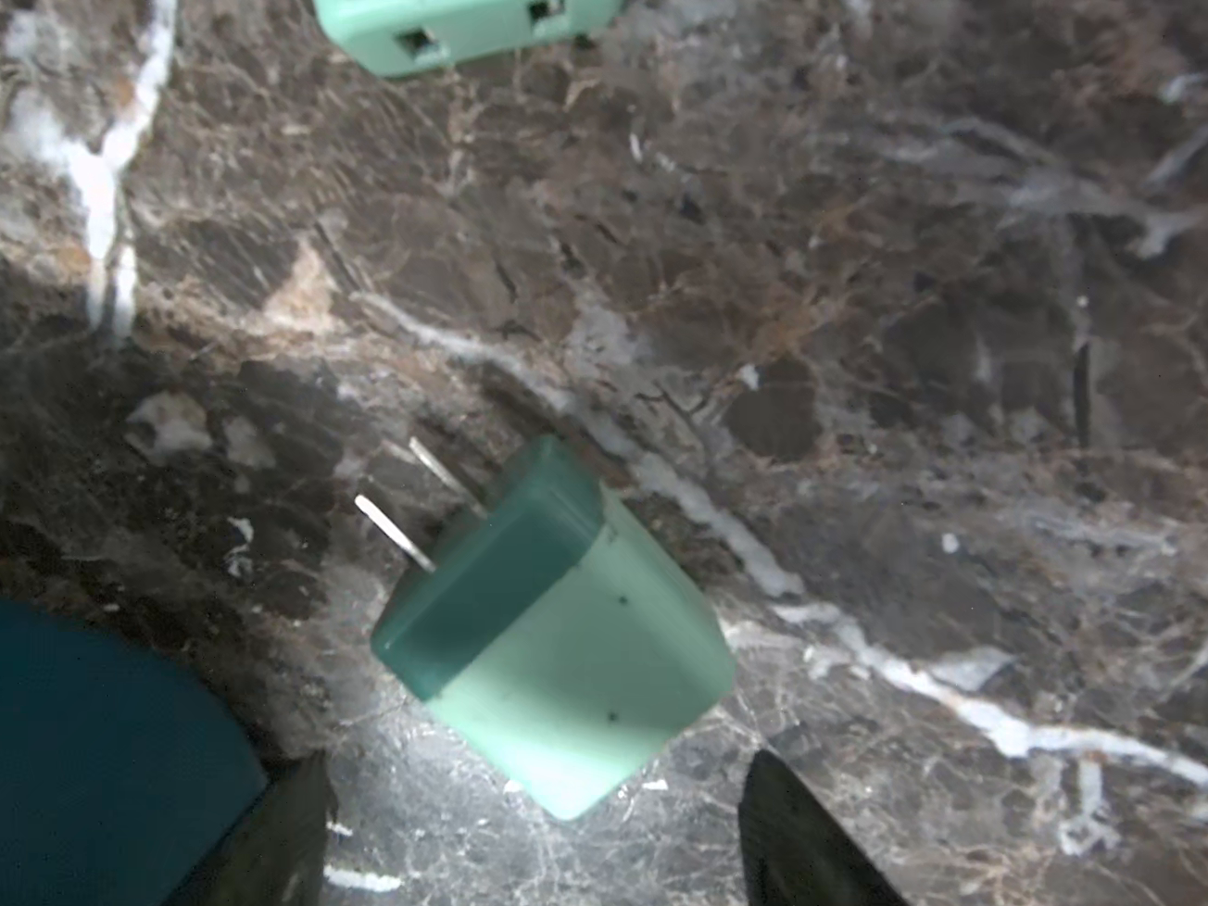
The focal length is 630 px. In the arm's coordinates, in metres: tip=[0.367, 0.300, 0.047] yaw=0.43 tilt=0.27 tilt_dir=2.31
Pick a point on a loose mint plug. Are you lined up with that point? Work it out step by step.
Loose mint plug: pixel (556, 629)
Spot straight below the gripper: (529, 758)
Offset right in the image ≈ 0.003 m
Offset up in the image ≈ 0.022 m
Image right, in the arm's axes = (cos(yaw), sin(yaw)) = (cos(0.43), sin(0.43)) = (0.909, 0.417)
Image up, in the arm's axes = (-sin(yaw), cos(yaw)) = (-0.417, 0.909)
Move = offset right * image right + offset up * image up = 0.003 * (0.909, 0.417) + 0.022 * (-0.417, 0.909) = (-0.006, 0.021) m
Goal = tip + move = (0.367, 0.300) + (-0.006, 0.021) = (0.361, 0.321) m
Length of the move = sqrt((-0.006)^2 + 0.021^2) = 0.022 m
Lined up (within 0.02 m)? 0.022 >= 0.02, so no
